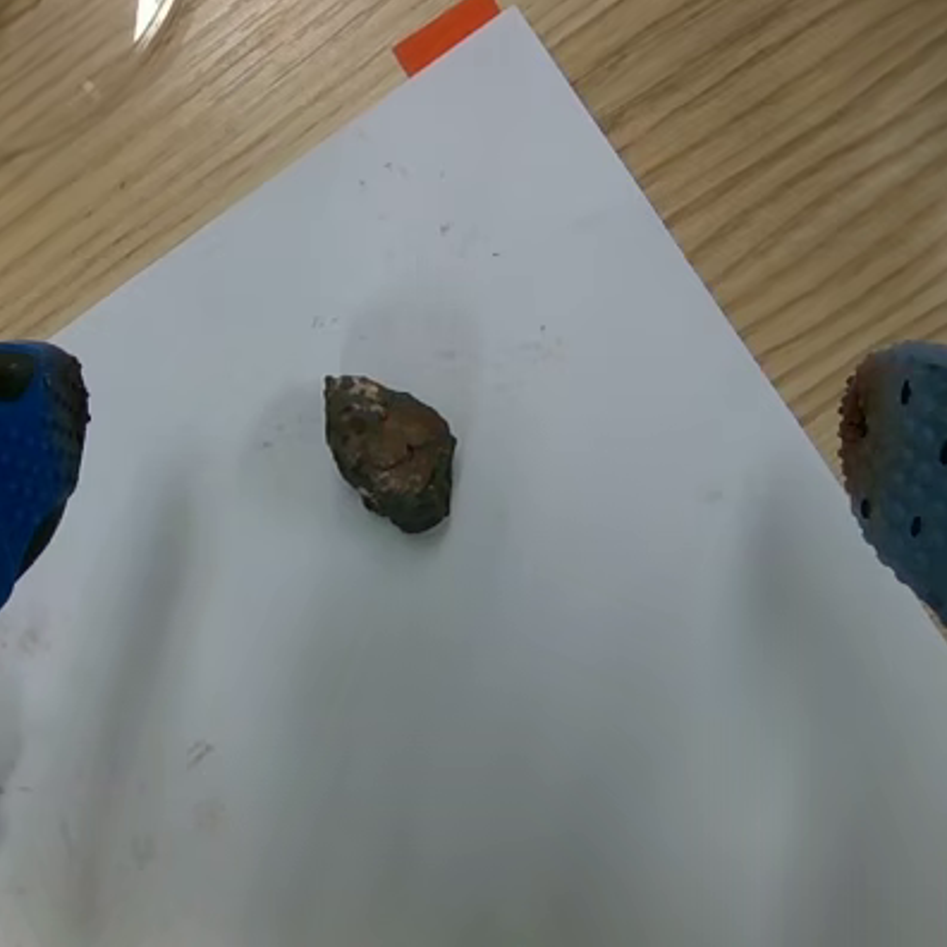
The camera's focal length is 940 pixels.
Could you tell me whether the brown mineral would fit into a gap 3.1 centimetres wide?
Yes
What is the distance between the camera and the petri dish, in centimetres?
Roughly 15.7 centimetres.
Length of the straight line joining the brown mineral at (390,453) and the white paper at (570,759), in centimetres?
roughly 6.7 centimetres
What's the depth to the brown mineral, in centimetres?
Somewhere near 14.4 centimetres.
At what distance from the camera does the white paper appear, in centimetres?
Close to 16.5 centimetres.
